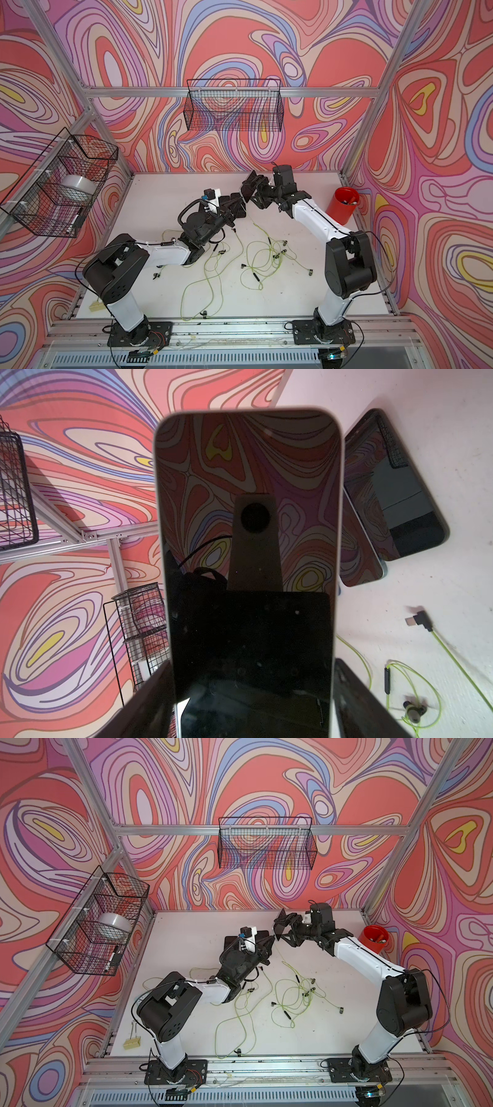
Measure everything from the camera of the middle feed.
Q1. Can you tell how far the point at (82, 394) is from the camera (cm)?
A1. The point at (82, 394) sits about 31.5 cm away.

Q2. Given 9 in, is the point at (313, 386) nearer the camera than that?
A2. no

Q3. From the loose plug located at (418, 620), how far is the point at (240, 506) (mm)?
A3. Best guess: 253 mm.

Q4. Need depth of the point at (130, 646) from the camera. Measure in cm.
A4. It's roughly 59.9 cm from the lens.

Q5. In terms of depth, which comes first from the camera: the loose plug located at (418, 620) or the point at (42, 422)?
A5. the loose plug located at (418, 620)

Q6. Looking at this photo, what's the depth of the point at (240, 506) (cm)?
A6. It's roughly 8.8 cm from the lens.

